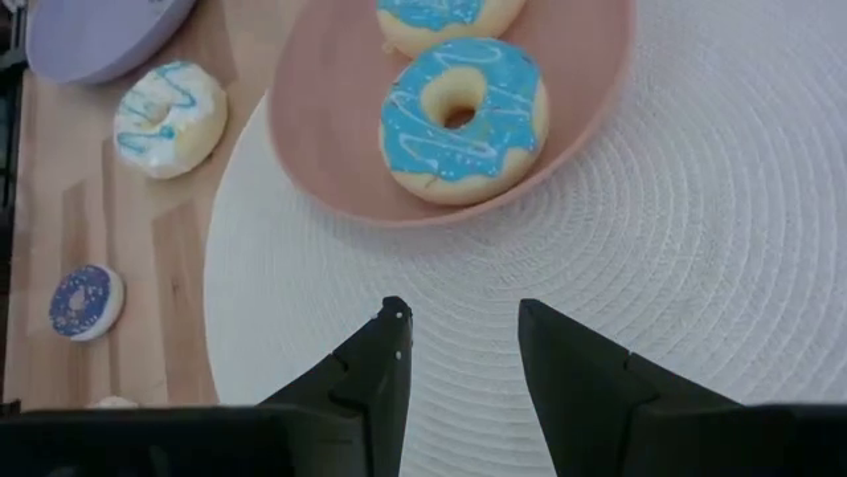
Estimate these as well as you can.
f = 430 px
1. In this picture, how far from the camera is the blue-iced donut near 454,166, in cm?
18.6
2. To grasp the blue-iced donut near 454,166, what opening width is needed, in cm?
7.6
